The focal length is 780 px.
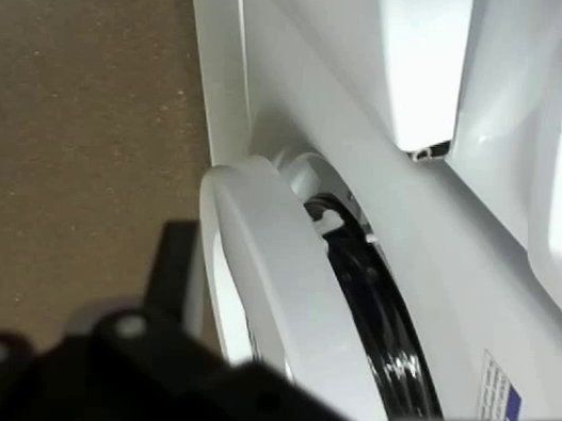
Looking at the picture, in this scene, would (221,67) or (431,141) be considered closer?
(431,141)

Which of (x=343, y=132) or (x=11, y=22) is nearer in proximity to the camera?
(x=343, y=132)

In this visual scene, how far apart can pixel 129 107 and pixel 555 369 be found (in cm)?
82.9

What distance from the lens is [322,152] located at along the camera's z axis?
20.17 inches

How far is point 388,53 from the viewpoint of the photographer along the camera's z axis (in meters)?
0.259

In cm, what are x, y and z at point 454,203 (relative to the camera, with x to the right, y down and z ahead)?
(7.2, -0.3, 32.9)

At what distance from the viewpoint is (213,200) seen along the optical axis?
56.7 cm

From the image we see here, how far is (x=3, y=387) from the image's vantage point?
10.1 cm

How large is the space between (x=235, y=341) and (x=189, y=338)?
0.701m

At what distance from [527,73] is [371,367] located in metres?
0.204

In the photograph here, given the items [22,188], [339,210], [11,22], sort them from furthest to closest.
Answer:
[22,188] → [11,22] → [339,210]

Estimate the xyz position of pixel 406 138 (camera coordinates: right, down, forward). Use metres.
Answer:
(0.048, -0.028, 0.301)

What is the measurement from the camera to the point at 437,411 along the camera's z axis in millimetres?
405

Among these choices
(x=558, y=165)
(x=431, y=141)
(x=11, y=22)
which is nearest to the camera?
(x=558, y=165)

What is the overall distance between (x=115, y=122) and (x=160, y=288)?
0.935 metres

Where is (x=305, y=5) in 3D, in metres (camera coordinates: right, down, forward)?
(0.011, -0.091, 0.342)

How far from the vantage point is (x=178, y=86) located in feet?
3.391

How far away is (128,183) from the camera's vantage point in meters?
1.090

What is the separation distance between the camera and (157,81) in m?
1.020

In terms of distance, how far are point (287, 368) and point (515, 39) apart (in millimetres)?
221

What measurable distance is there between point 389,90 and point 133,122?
803mm

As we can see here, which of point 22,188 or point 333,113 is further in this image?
point 22,188

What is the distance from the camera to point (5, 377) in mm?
103
